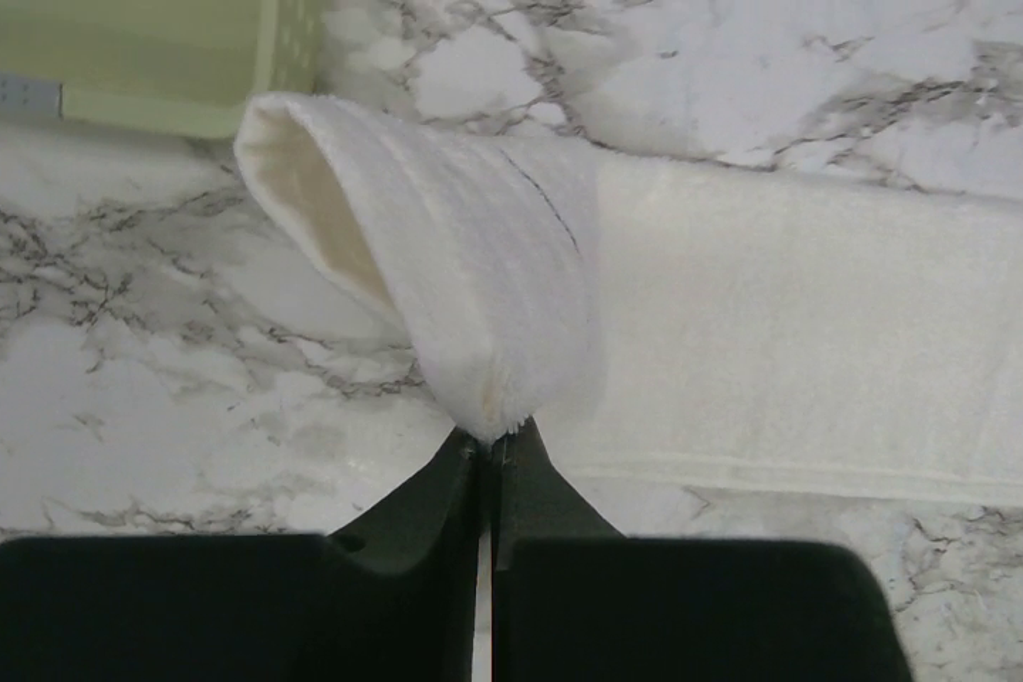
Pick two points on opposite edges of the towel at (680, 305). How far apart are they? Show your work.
True size ≈ 16.0 cm
Endpoints: (655, 479), (702, 164)
Size in pixels = √((702 − 655)² + (479 − 164)²) = 318 px
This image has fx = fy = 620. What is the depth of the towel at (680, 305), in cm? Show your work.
Depth = focal length × true size / size in pixels = 620 × 16.0 / 318 = 31.2 cm
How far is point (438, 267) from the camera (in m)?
0.13
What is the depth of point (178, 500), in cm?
30.9
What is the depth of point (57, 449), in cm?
30.1
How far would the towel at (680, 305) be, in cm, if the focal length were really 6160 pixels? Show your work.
Depth = focal length × true size / size in pixels = 6160 × 16.0 / 318 = 309.9 cm
